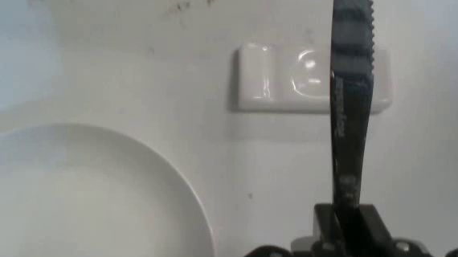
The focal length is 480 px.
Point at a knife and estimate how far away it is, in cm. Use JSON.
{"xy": [352, 80], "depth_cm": 16.4}
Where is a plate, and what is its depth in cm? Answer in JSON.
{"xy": [88, 234], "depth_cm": 31.3}
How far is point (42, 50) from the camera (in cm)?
32.3
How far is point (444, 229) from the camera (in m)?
0.34
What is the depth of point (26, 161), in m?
0.30
